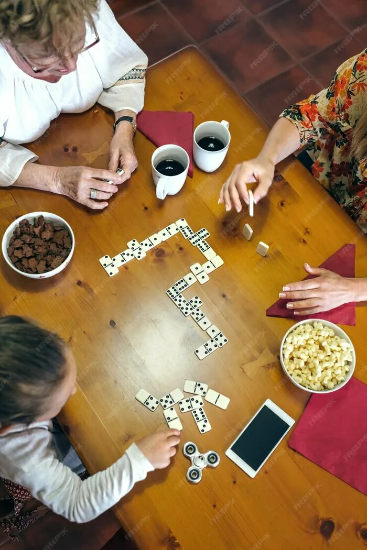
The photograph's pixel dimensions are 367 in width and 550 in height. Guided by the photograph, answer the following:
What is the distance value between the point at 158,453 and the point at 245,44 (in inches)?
105

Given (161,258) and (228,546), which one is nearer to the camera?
(228,546)

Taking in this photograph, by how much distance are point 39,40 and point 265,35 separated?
2247mm

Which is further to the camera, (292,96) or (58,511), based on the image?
(292,96)

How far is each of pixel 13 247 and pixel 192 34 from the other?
226 centimetres

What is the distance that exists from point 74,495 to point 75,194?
2.73 ft

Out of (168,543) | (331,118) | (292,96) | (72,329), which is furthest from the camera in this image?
(292,96)

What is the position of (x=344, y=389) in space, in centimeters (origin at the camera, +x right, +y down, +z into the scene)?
(44, 31, 123)

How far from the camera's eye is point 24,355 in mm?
994

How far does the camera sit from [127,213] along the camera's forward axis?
141 cm

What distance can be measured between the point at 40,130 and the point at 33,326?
72 cm

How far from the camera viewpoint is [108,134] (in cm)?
151

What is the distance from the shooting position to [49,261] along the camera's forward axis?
1277 millimetres

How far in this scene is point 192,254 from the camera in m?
1.36

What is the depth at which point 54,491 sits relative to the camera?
1.11 metres

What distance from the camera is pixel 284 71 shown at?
2.84m

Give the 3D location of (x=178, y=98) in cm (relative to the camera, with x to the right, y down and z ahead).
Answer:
(-2, -62, 156)

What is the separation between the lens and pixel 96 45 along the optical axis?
1459 millimetres

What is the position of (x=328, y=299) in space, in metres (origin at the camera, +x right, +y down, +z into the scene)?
(0.42, 0.07, 1.29)

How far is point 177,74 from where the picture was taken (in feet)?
5.23

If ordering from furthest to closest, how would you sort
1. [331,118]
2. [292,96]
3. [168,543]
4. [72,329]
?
[292,96]
[331,118]
[72,329]
[168,543]

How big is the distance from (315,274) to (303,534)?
0.68 m

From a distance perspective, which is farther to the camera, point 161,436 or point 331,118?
point 331,118
